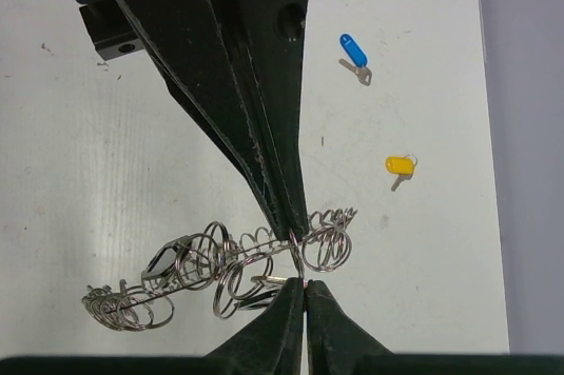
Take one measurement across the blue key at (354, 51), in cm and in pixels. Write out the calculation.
Real span: about 4.8 cm
Endpoints: (342, 34), (364, 65)
Span in the image = sqrt((364 - 342)^2 + (65 - 34)^2) = 38 px
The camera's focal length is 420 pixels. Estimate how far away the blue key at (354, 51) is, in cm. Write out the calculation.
Depth = focal length * real span / span in the image = 420 * 4.8 / 38 = 53.1 cm
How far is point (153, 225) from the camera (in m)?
0.37
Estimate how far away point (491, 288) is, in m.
0.65
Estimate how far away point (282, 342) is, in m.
0.09
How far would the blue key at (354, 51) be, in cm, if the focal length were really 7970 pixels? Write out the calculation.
Depth = focal length * real span / span in the image = 7970 * 4.8 / 38 = 1006.7 cm
